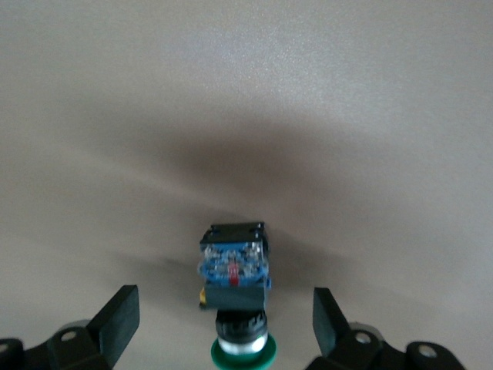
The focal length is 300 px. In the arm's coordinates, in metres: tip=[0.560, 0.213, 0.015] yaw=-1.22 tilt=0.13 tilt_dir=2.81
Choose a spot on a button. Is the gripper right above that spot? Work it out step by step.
Button: at (233, 270)
Spot straight below the gripper: (228, 294)
Error right in the picture ≈ 0.004 m
Error up in the picture ≈ 0.019 m
Picture right, in the arm's axes = (cos(yaw), sin(yaw)) = (cos(-1.22), sin(-1.22)) = (0.344, -0.939)
Picture up, in the arm's axes = (-sin(yaw), cos(yaw)) = (0.939, 0.344)
Move = error right × picture right + error up × picture up = 0.004 × (0.344, -0.939) + 0.019 × (0.939, 0.344) = (0.019, 0.003) m
New position = tip + move = (0.560, 0.213) + (0.019, 0.003) = (0.579, 0.216) m
Length of the move = √(0.019² + 0.003²) = 0.019 m
Lined up (within 0.02 m)? 0.019 < 0.02, so yes
